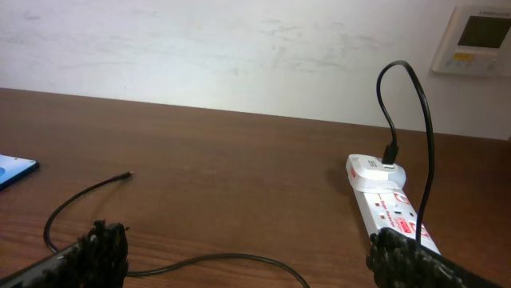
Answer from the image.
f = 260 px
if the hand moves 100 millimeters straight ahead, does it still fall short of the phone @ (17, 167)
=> Yes.
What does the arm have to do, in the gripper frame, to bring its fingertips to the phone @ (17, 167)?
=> The gripper should go 0.343 meters to the left, 0.115 meters down and 0.249 meters forward.
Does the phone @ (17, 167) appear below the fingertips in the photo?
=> No.
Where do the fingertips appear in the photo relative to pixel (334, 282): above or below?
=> In the photo, the fingertips are above pixel (334, 282).
